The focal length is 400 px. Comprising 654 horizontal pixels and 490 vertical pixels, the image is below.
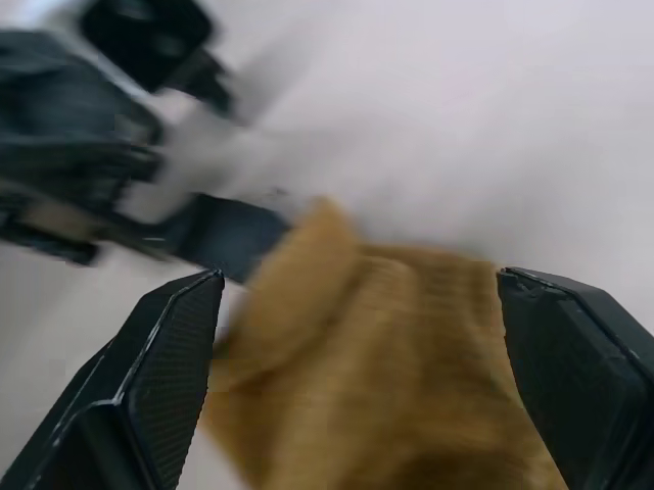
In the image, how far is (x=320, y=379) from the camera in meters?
0.12

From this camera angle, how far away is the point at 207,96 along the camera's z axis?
7.28 inches

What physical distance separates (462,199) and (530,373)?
0.09m

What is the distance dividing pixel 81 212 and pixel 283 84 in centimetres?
13.4

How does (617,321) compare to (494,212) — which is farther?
(494,212)

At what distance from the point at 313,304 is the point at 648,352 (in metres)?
0.09

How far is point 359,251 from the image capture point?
14.7cm

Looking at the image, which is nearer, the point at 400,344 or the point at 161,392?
the point at 161,392

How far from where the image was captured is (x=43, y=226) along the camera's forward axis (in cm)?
12.7

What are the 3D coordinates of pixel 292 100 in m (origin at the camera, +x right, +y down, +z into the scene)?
(-0.015, -0.078, 0.214)

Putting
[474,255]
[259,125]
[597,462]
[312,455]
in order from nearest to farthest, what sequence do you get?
[597,462], [312,455], [474,255], [259,125]

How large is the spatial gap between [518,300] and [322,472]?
0.07 metres

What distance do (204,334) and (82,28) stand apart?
12.4 centimetres

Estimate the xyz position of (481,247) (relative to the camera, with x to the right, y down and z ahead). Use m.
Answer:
(0.060, 0.001, 0.148)

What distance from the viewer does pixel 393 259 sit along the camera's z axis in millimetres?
148

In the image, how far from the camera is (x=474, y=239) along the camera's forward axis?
0.494ft

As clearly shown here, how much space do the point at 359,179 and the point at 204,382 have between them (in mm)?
117

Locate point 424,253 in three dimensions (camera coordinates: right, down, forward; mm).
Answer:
(38, 3, 149)

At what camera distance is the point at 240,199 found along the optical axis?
0.19 metres

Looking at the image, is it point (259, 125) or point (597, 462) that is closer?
point (597, 462)

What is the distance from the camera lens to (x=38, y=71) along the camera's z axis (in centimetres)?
11.8

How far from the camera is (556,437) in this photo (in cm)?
7.2

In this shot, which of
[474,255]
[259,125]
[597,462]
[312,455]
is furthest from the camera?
[259,125]
